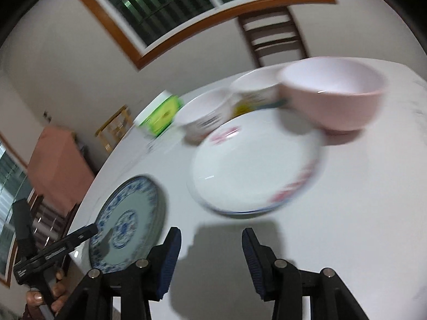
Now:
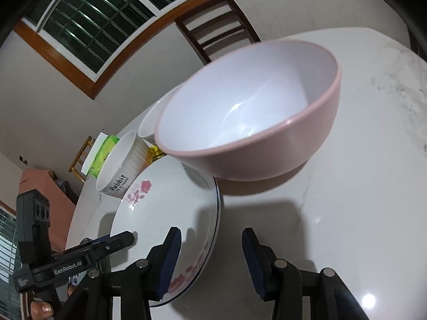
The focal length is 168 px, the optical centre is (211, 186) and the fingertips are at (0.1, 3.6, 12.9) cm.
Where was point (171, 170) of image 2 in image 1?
[262, 121]
